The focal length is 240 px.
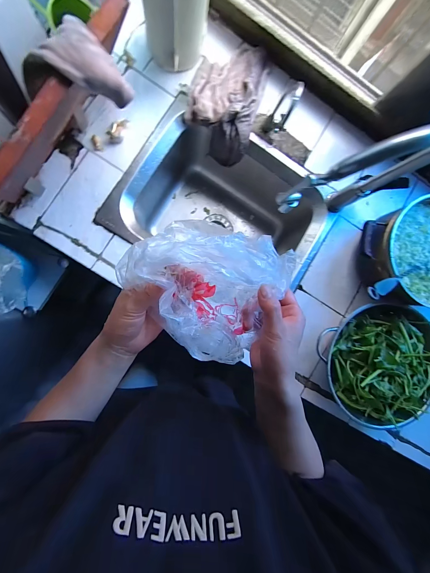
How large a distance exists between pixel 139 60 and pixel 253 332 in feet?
2.221

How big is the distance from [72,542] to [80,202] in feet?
1.869

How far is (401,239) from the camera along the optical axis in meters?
0.520

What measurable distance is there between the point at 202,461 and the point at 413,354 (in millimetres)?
526

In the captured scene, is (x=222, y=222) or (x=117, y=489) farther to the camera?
(x=222, y=222)

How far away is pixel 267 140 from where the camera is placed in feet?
2.005

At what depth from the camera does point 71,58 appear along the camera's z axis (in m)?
0.318

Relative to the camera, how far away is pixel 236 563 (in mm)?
190

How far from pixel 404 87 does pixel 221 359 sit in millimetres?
656

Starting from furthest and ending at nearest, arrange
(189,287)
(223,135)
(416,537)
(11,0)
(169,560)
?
(416,537), (223,135), (11,0), (189,287), (169,560)

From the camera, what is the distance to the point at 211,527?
21.0cm

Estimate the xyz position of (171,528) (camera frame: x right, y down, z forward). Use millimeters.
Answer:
(-37, 204, 206)

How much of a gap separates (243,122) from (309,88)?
201mm

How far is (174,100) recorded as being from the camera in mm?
576

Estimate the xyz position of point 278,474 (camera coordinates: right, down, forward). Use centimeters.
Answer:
(7.2, 21.3, 27.7)

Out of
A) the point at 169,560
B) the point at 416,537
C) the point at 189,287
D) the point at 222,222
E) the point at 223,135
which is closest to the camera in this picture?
the point at 169,560

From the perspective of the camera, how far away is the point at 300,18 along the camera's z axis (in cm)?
58.9

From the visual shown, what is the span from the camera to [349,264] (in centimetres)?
62.8

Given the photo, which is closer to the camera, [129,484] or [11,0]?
[129,484]

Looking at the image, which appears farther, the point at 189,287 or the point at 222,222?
the point at 222,222

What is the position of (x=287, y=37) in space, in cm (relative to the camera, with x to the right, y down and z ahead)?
(16.5, -56.9, 55.7)

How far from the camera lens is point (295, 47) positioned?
1.840 ft

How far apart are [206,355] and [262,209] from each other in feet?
2.015
